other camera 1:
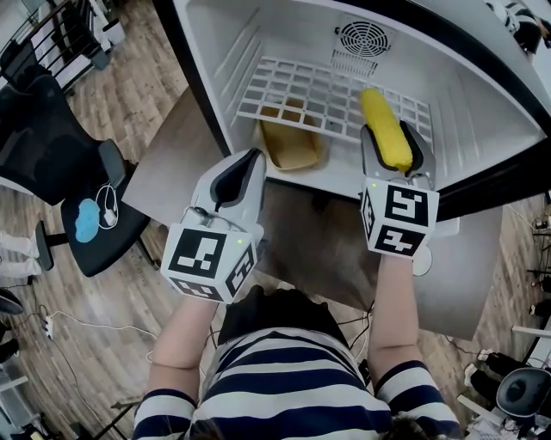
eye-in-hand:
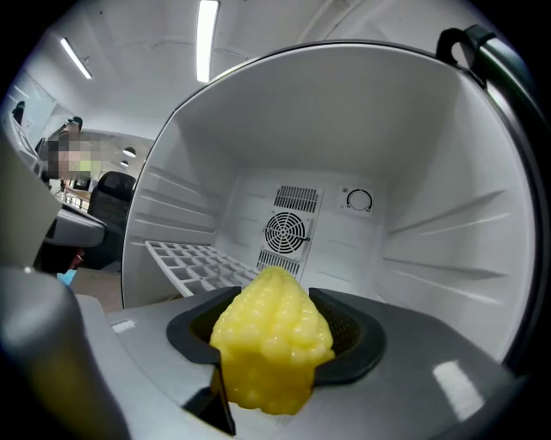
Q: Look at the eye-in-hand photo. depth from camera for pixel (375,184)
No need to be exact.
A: Roughly 0.20 m.
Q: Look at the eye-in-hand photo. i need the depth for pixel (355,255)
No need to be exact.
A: Somewhere near 0.20 m.
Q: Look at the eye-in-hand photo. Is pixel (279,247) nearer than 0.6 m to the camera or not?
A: yes
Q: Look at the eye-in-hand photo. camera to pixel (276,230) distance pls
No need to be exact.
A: I'd estimate 0.26 m.
